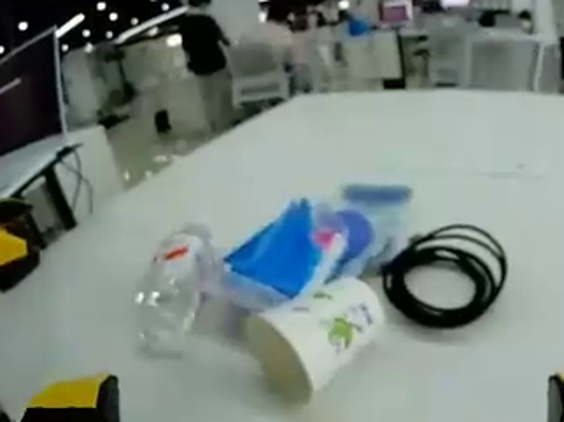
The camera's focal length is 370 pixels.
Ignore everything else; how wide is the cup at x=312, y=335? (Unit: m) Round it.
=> 0.05
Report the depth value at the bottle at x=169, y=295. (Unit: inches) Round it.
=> 12
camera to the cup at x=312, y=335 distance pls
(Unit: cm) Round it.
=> 22
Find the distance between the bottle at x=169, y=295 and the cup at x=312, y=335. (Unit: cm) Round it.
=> 16
